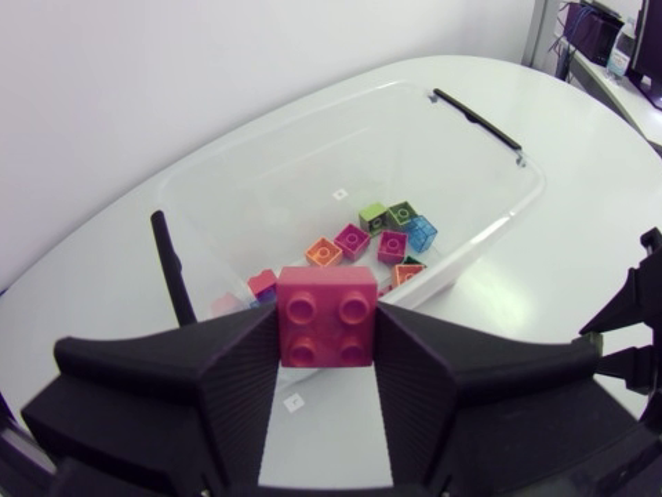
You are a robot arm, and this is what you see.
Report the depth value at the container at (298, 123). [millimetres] 262 mm
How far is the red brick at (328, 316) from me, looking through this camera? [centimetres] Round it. 10 cm
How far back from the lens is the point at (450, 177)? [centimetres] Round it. 31 cm
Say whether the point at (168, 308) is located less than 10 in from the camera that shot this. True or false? false
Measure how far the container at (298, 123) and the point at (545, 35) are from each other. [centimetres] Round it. 85 cm
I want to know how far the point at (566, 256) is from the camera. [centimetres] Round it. 35 cm
